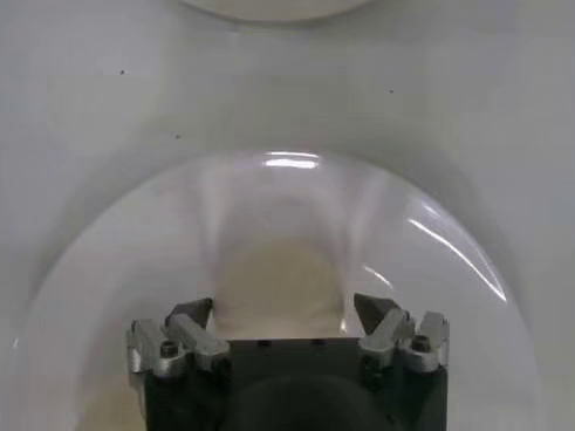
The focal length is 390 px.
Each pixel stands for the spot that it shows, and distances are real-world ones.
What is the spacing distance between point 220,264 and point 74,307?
0.090 meters

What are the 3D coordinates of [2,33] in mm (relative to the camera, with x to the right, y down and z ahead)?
(-200, -127, 263)

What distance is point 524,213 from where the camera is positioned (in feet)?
0.910

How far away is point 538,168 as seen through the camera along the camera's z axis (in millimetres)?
283

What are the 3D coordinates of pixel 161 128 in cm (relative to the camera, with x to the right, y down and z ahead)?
(-8.7, -6.0, 26.3)

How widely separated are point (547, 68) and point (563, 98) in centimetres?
2.6

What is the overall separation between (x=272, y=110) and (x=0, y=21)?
0.660ft

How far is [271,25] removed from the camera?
0.280 m

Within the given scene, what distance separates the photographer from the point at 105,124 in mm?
261

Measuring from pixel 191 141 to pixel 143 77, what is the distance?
2.24 inches

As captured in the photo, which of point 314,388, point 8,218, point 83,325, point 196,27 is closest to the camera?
point 314,388

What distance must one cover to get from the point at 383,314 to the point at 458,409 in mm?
106

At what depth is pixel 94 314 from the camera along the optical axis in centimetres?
22.8

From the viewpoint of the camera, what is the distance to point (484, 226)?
0.898 feet

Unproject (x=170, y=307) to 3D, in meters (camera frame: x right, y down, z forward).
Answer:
(-0.075, 0.058, 0.241)

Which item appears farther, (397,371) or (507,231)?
(507,231)

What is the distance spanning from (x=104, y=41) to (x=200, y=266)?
0.173 meters

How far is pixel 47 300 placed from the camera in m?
0.219

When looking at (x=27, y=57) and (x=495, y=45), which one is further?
(x=495, y=45)

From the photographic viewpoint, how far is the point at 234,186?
0.793 feet

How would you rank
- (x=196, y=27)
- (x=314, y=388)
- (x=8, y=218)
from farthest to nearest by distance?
(x=196, y=27) → (x=8, y=218) → (x=314, y=388)

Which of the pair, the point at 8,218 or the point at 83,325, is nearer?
the point at 83,325

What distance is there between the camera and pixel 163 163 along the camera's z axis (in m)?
0.260
